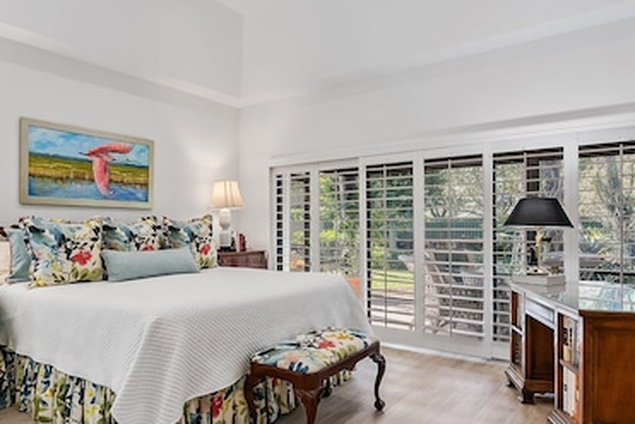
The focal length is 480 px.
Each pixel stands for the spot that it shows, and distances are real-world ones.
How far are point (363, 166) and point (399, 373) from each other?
1.97m

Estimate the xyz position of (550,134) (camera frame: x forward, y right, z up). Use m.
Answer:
(3.92, 1.75, 0.59)

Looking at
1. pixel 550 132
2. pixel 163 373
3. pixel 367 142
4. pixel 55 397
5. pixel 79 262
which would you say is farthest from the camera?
pixel 367 142

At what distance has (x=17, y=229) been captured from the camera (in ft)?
10.3

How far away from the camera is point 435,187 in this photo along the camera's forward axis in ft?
14.4

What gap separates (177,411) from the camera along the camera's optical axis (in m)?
2.02

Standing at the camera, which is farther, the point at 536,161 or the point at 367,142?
the point at 367,142

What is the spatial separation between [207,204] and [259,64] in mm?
1575

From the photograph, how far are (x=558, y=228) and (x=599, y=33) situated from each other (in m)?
1.46

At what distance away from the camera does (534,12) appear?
3688 mm

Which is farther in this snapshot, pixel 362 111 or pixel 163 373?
pixel 362 111

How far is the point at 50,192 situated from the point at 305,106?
8.72ft

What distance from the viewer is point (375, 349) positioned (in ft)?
9.59

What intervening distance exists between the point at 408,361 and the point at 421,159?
1.76m

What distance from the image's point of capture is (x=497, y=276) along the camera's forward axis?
13.5 ft

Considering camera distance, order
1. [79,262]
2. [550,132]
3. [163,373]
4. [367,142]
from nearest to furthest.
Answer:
[163,373]
[79,262]
[550,132]
[367,142]

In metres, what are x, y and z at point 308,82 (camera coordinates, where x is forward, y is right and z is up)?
(4.79, -0.11, 1.27)

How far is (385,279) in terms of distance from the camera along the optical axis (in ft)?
15.1

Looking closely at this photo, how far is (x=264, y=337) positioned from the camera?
2.61 meters

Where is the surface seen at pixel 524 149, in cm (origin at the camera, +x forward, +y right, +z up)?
(402, 161, 49)

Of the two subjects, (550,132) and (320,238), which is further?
(320,238)

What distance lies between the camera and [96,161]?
4.03m

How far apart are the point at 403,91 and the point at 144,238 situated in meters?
2.66
